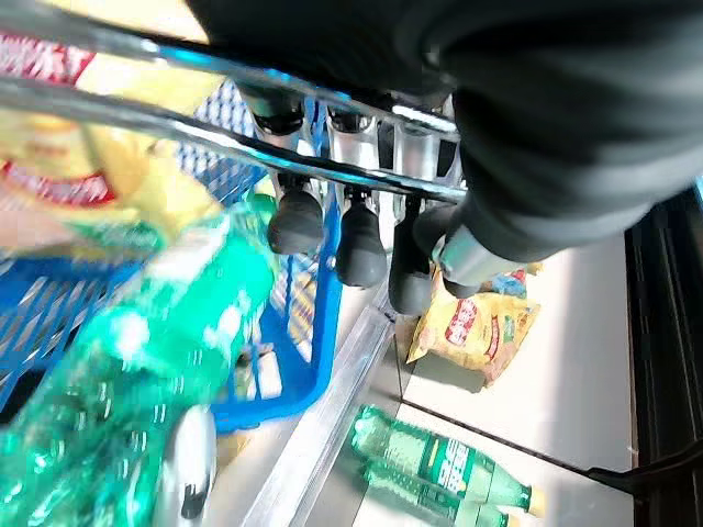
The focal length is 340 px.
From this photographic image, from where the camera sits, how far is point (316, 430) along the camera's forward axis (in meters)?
0.319

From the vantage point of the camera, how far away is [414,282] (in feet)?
0.407

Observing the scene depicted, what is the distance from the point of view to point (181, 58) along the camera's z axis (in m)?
0.070

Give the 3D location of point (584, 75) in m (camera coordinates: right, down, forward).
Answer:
(0.028, -0.026, 0.043)

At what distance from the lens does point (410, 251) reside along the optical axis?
0.125 meters

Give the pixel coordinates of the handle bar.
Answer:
(220, 137)

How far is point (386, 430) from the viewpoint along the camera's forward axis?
0.383m

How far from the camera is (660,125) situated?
4.5cm

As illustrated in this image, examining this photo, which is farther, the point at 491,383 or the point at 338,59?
the point at 491,383

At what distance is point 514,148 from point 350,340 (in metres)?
0.343

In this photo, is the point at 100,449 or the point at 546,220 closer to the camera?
the point at 546,220

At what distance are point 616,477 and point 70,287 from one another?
662 mm

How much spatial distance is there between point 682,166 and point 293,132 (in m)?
0.104

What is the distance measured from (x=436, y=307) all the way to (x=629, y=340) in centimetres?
35.9

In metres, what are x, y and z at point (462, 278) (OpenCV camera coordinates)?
(0.032, -0.001, 0.104)

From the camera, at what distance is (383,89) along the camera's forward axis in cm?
7.5

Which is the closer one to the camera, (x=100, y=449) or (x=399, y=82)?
(x=399, y=82)

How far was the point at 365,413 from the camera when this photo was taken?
38.8cm
